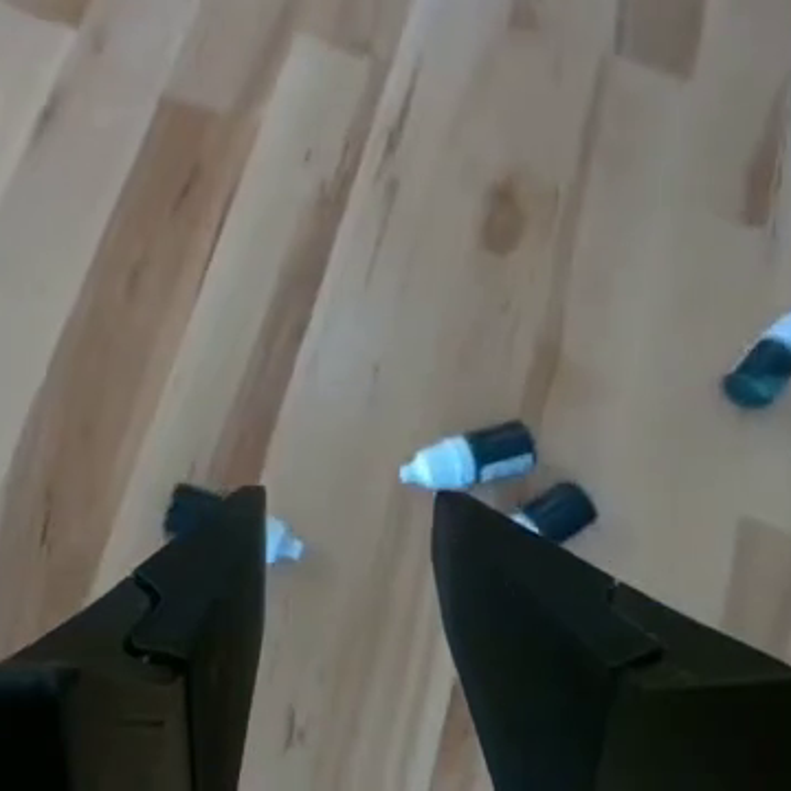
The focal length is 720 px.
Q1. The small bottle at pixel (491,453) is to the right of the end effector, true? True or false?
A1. True

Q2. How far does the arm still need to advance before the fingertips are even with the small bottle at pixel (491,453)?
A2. 5.5 inches along the approach axis.

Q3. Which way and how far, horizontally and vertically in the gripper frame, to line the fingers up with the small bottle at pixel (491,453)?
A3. It's 2.4 inches to the right and 2.0 inches down in the gripper's frame.

